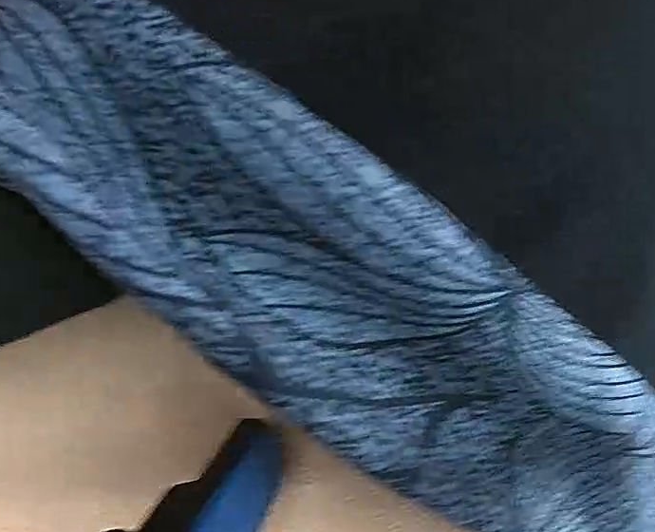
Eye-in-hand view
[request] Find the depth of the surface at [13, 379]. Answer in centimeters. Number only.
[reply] 11.1
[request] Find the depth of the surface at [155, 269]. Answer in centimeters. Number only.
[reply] 10.3
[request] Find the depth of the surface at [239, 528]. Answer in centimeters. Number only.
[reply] 9.5
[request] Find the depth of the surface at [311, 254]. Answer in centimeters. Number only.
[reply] 10.8
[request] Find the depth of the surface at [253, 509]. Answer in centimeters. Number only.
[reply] 10.2
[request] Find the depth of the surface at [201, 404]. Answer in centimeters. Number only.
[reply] 11.8
